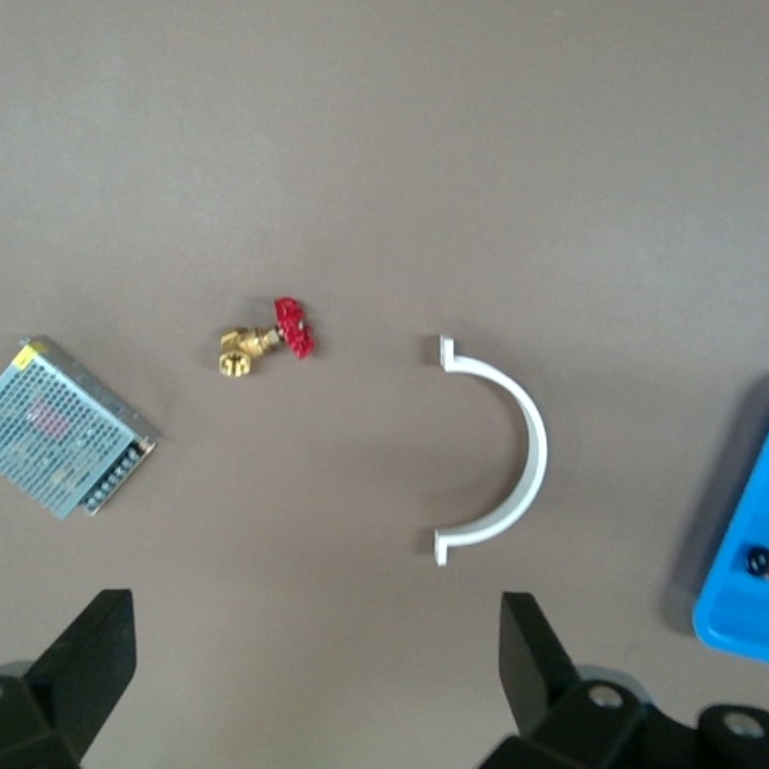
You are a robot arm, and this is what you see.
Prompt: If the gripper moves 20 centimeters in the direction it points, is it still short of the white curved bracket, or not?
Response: Yes

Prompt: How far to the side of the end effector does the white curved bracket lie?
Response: 14.2 centimeters right

